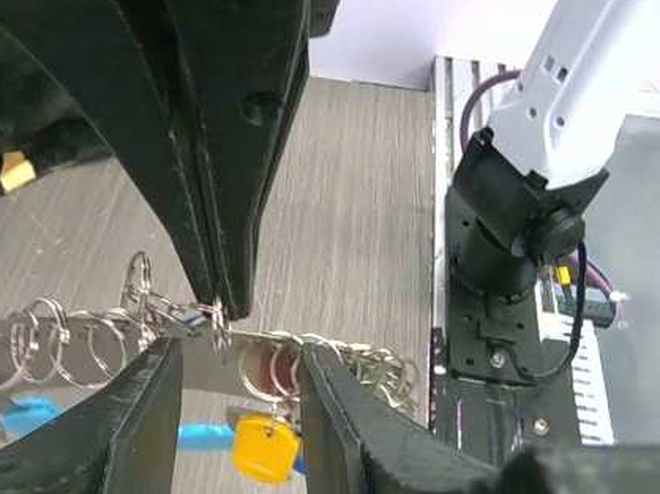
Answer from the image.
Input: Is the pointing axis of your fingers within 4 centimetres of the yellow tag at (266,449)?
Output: No.
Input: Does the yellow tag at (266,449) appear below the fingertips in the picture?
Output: Yes.
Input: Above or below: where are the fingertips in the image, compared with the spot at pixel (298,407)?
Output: Above.
